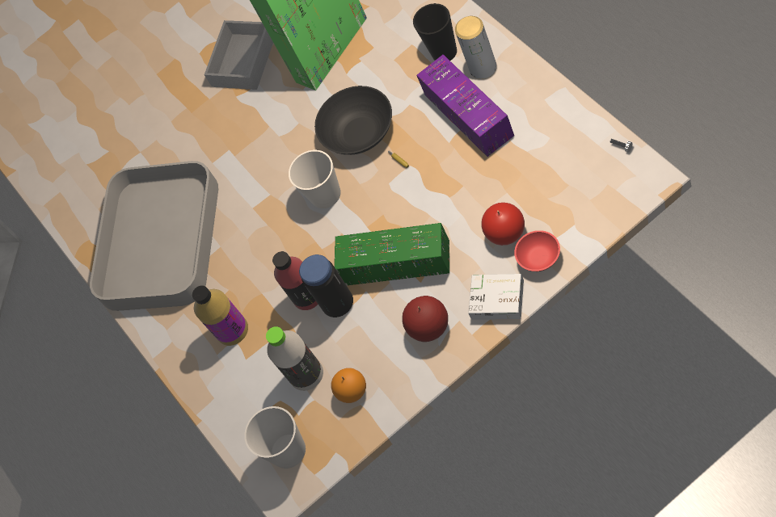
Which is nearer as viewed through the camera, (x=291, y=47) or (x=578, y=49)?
(x=291, y=47)

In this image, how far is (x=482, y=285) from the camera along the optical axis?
2.324 metres

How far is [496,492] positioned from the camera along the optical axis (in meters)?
2.897

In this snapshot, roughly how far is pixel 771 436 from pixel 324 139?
1.116 metres

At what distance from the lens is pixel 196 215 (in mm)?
2591

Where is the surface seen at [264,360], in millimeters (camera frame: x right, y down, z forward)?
(-220, 182, 2402)

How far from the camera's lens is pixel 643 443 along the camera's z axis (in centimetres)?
286.0

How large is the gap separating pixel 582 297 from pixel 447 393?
2.782ft

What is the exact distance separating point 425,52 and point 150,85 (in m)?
0.585

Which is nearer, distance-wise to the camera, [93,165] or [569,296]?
[93,165]

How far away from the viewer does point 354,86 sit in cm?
263.9

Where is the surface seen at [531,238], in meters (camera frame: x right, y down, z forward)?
(0.250, -0.035, 2.354)

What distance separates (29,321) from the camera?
3446 mm

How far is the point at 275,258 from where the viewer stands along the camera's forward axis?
2321 millimetres

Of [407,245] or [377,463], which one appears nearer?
[407,245]

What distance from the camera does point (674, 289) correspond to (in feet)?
9.866

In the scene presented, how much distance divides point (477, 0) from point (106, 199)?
1.341 m

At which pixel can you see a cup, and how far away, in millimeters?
(436, 30), 2598 millimeters
